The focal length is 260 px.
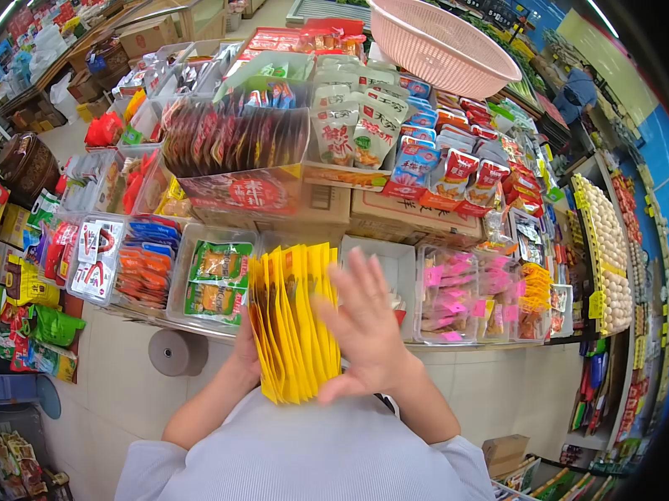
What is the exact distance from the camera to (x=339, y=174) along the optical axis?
0.403 m

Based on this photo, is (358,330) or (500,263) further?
(500,263)

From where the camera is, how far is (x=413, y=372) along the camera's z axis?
0.267 metres

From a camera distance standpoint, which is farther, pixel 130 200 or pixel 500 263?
pixel 500 263

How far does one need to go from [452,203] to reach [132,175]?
2.194ft

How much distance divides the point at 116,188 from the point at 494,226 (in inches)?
39.43

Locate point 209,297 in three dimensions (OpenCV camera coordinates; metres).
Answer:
(-0.254, 0.097, 0.474)

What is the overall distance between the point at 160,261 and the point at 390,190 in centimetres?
44.0

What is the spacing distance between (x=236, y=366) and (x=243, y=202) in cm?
24.8

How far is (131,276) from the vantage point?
0.382 m

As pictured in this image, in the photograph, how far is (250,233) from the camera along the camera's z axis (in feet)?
1.575

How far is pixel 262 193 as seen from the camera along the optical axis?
13.54 inches

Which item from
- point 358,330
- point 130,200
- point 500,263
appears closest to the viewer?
point 358,330

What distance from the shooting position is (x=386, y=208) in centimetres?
44.3

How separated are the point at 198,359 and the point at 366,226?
0.994 m

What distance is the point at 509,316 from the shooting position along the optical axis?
20.32 inches

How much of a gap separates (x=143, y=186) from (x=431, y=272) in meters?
0.641

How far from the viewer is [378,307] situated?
0.774ft

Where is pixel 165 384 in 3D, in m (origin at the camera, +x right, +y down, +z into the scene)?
(-0.798, 0.659, 0.921)

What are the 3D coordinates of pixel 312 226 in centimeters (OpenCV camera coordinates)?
(-4.0, -4.3, 45.9)

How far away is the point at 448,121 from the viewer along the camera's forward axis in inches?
15.22

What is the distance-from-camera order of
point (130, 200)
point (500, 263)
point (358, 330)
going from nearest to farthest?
point (358, 330), point (130, 200), point (500, 263)
